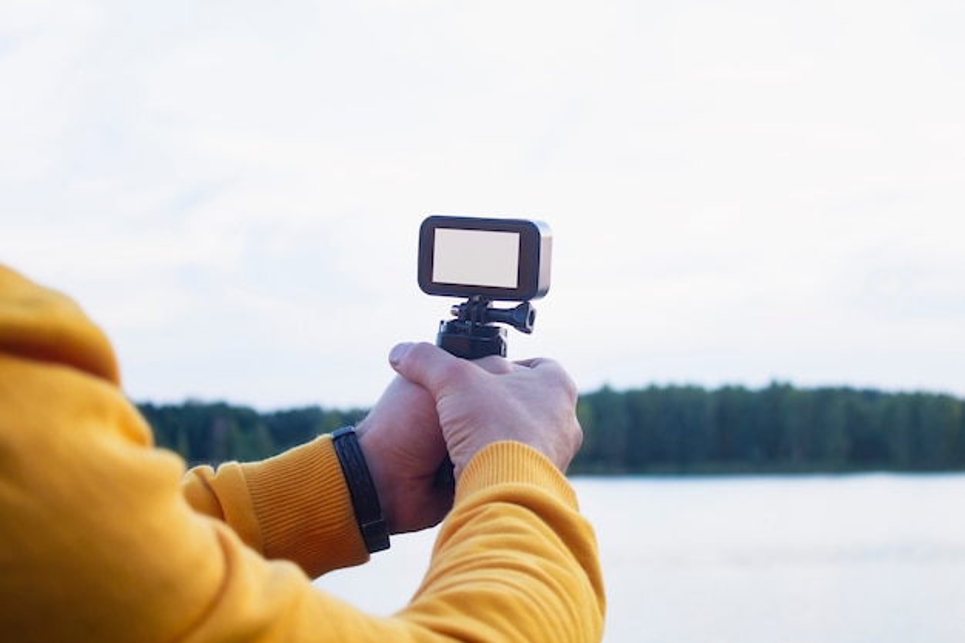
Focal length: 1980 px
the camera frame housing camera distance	100.0 centimetres
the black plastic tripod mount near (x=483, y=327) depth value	101.3 centimetres
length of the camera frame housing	6.7 centimetres
